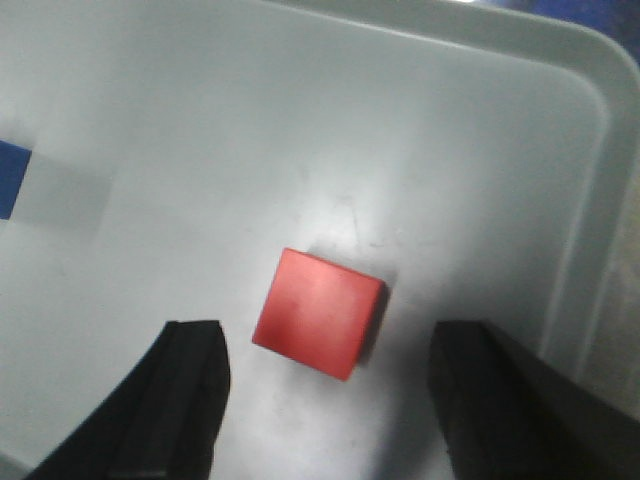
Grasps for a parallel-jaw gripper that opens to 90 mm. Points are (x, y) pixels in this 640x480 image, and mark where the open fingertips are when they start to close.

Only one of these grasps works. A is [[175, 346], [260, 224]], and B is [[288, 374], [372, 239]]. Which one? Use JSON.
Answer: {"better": "B", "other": "misses"}

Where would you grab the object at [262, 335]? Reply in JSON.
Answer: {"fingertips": [[267, 282], [407, 334]]}

